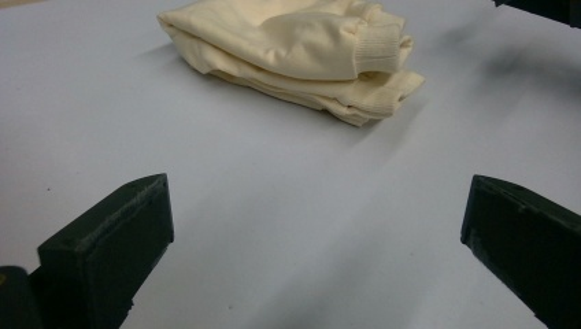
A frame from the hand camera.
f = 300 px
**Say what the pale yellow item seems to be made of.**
Soft knitted fabric

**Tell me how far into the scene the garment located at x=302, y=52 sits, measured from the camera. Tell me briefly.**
20.1cm.

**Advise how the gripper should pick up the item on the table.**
Pinch all the folded layers together

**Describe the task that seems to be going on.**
A robot seems to be folding or handling a piece of clothing on a table.

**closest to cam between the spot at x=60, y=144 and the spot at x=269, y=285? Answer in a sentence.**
Pretty sure it's the spot at x=269, y=285.

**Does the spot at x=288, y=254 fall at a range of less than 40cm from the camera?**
yep

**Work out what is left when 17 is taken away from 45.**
28

